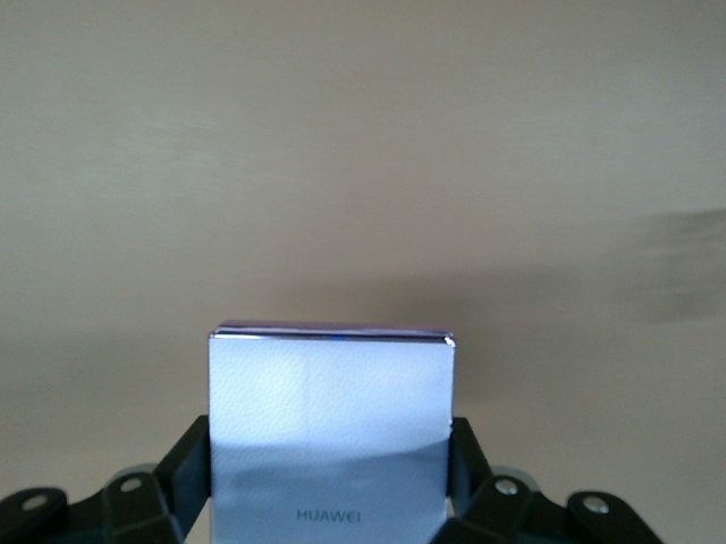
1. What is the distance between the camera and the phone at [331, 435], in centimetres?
13.4 cm
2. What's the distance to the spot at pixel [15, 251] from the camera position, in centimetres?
34.6 cm
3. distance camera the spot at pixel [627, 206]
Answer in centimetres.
40.0 cm
